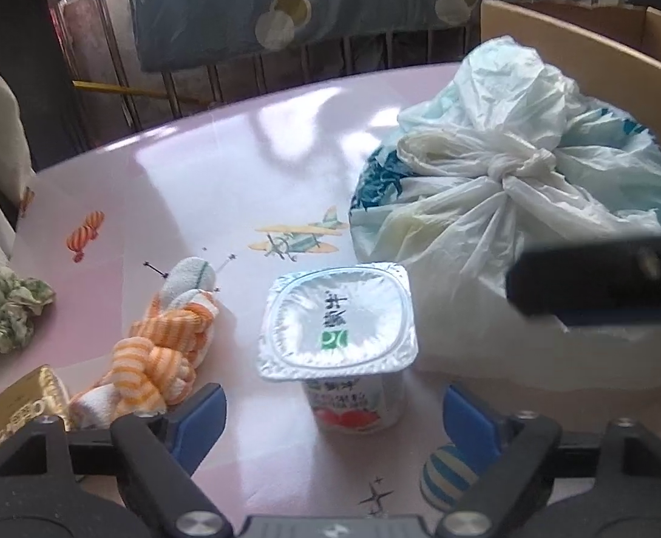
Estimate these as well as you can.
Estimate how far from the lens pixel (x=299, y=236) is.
334 mm.
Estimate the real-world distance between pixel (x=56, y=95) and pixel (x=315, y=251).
668 mm.
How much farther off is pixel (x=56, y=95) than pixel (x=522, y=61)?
423 mm.
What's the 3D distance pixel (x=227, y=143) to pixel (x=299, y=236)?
176 mm.
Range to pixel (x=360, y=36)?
1358 mm.
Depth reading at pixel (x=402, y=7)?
1294 mm.
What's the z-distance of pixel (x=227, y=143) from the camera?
448 mm.
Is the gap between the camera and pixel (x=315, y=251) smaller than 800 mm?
Yes.
